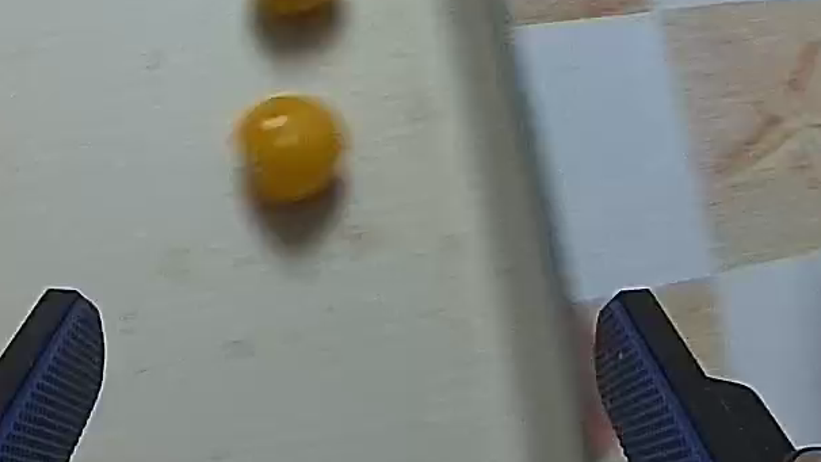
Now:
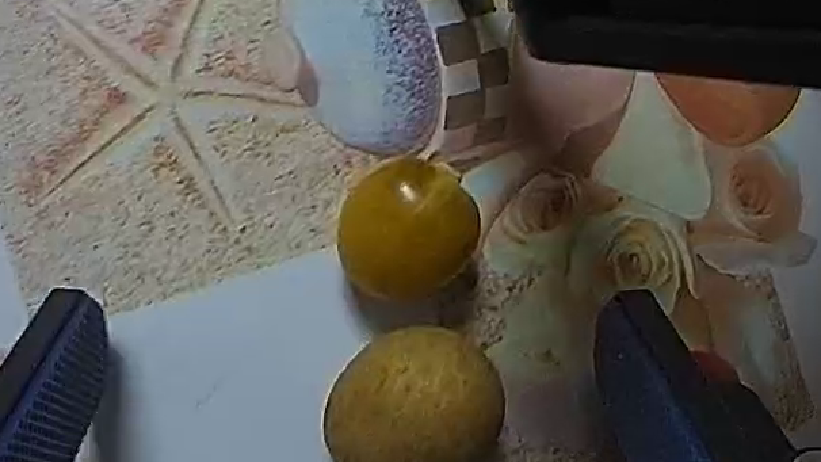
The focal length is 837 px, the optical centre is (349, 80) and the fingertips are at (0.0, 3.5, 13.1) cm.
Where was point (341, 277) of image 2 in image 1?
out of view
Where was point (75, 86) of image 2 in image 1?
[747, 107]
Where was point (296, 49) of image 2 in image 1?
out of view
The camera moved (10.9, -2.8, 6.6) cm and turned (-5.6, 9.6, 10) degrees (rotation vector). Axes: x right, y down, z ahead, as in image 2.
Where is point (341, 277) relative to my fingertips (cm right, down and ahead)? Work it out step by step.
Same point in image 1: out of view, so can't triangulate
Depth ≈ 13.3 cm
Right of the camera = (x - centre x) · depth / focal length = (341 - 349) · 13.3 / 837 = -0.1 cm
Down from the camera = (y - centre y) · depth / focal length = (277 - 80) · 13.3 / 837 = 3.1 cm
From the fingertips = (right, down, depth) - fingertips = (-0.1, 3.1, 13.3) - (0.0, 3.5, 13.1) = (-0.1, -0.4, 0.2) cm
Between the fingers? yes
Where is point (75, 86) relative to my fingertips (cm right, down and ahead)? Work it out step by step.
Same point in image 1: (747, 107)
Lens distortion: too large to triangulate
Depth ≈ 13.5 cm
Right of the camera ≈ -4.6 cm
Down from the camera ≈ 0.1 cm
From the fingertips = (right, down, depth) - fingertips = (-4.6, 0.1, 13.5) - (0.0, 3.5, 13.1) = (-4.6, -3.4, 0.4) cm
Between the fingers? no
